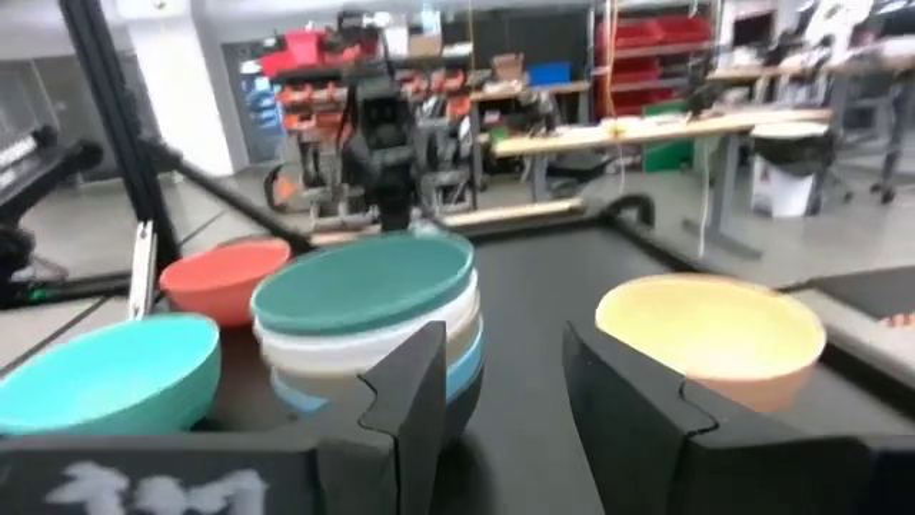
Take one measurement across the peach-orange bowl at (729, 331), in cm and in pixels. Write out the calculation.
True size ≈ 15.6 cm
Edge pixels: (628, 281), (811, 373)
Apparent size = √((811 - 628)² + (373 - 281)²) = 205 px
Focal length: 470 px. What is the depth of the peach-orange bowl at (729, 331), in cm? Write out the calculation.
Depth = focal length · true size / apparent size = 470 · 15.6 / 205 = 35.8 cm
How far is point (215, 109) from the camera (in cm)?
502.4
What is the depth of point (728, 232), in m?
3.33
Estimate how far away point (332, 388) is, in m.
0.26
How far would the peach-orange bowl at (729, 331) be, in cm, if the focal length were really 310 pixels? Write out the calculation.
Depth = focal length · true size / apparent size = 310 · 15.6 / 205 = 23.6 cm
